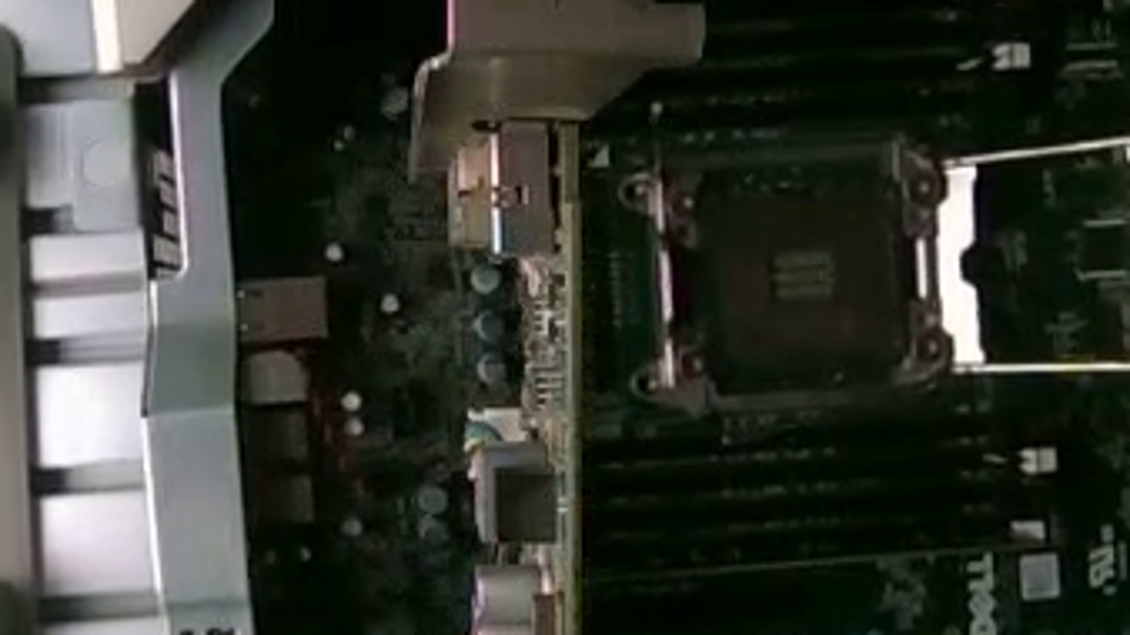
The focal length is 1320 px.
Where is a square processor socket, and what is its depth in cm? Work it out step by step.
Pixel: (794, 255)
Endpoints: (658, 284), (935, 270)
Size in the image = sqrt((935 - 658)^2 + (284 - 270)^2) = 277 px
Actual size ≈ 8.1 cm
Depth = focal length * actual size / size in the image = 1320 * 8.1 / 277 = 38.6 cm
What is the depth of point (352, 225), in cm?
38.3
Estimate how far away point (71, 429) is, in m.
0.402
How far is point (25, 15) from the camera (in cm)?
39.6
